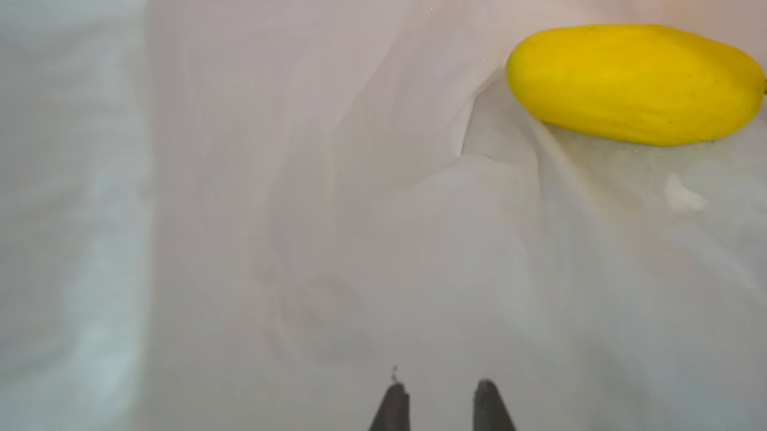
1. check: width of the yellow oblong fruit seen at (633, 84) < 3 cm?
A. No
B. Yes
A
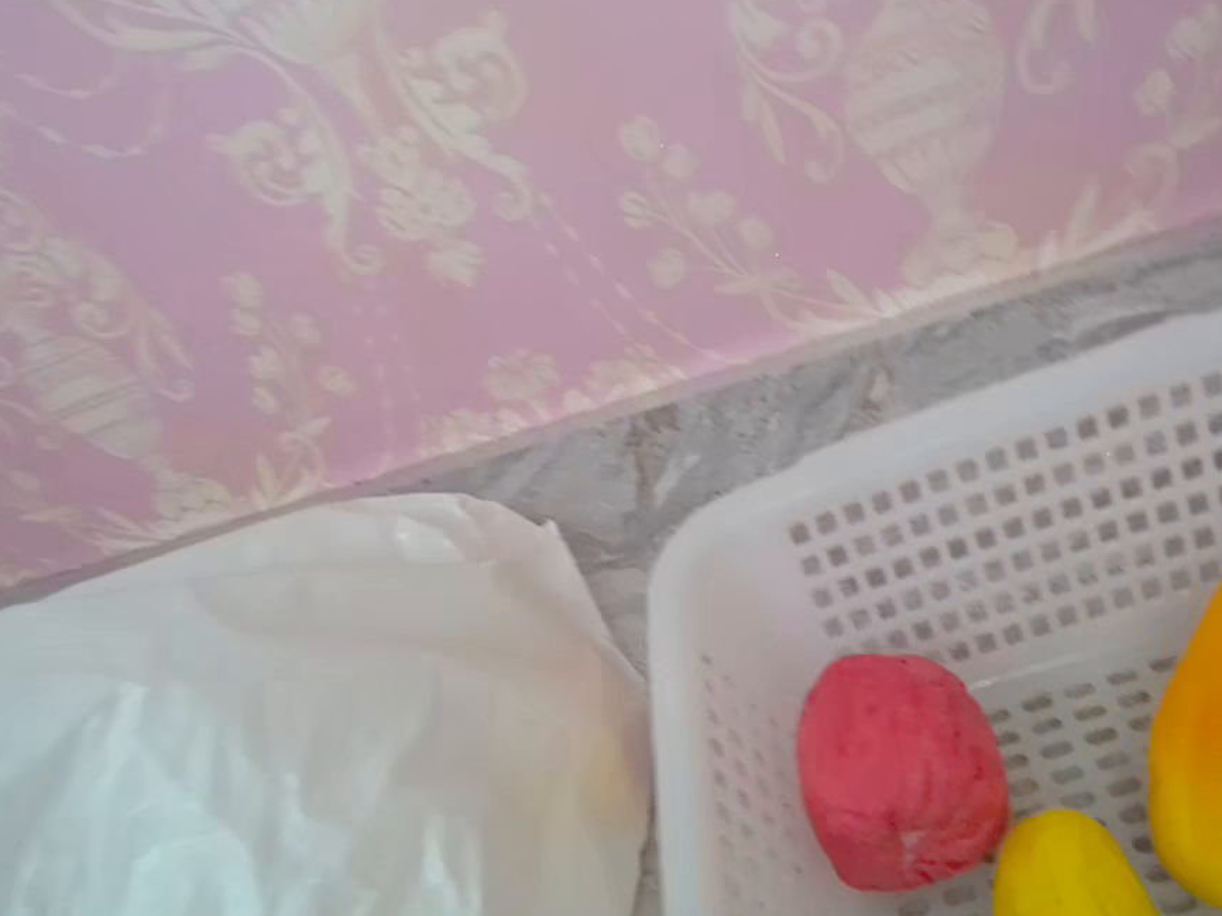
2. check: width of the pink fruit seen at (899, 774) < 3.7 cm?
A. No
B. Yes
A
